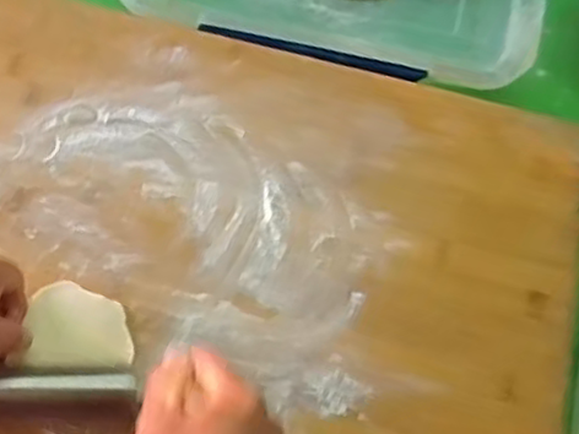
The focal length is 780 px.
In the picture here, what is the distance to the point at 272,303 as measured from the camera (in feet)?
1.910

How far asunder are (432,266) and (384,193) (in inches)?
2.59

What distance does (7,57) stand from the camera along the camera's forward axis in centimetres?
59.9

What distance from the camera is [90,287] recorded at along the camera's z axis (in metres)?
0.551

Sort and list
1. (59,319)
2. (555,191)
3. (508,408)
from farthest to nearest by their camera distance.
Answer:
1. (555,191)
2. (508,408)
3. (59,319)

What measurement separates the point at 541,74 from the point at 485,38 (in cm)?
5.9

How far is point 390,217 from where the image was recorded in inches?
24.70

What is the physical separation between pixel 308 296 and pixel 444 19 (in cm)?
28.2

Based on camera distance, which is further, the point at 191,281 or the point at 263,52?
the point at 263,52

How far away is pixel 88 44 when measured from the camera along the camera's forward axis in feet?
2.024

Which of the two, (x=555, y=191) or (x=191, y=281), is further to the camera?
(x=555, y=191)

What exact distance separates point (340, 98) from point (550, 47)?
0.205 m

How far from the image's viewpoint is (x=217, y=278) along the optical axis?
1.899 feet

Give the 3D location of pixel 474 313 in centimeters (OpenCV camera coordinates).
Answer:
(13.1, 7.2, 61.4)

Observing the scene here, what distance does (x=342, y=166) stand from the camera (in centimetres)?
62.7

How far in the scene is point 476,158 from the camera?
0.653m

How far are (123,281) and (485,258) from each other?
0.271 metres

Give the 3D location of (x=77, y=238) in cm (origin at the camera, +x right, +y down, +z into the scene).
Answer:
(-15.6, 1.5, 56.3)

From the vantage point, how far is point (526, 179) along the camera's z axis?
655 mm

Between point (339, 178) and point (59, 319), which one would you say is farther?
point (339, 178)

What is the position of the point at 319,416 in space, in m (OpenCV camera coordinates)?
(0.020, 0.141, 0.561)

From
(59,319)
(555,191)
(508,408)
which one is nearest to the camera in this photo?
(59,319)

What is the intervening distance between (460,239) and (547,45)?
8.41 inches
